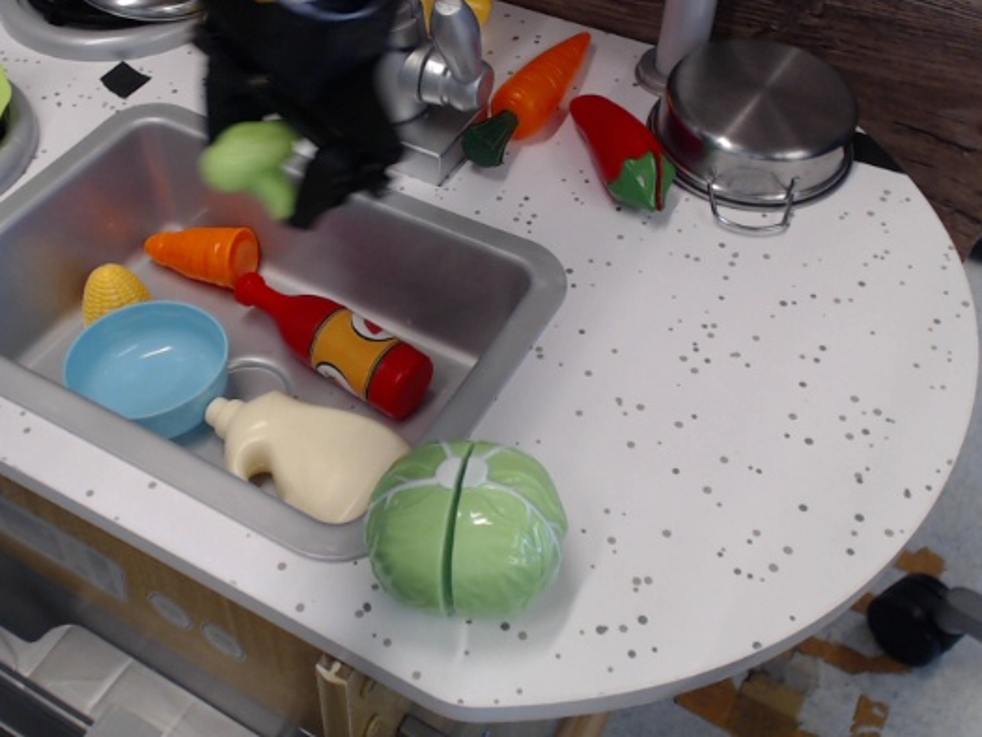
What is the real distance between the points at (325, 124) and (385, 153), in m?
0.036
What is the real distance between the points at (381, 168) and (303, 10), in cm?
7.1
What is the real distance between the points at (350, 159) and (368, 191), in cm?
1.5
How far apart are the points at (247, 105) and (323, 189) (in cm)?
5.8
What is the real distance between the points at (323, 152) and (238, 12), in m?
0.063
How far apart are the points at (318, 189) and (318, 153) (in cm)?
1.5
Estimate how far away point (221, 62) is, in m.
0.430
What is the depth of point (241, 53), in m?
0.433
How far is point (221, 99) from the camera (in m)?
0.440
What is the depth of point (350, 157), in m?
0.422
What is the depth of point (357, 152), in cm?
42.0
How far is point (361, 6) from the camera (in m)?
0.381
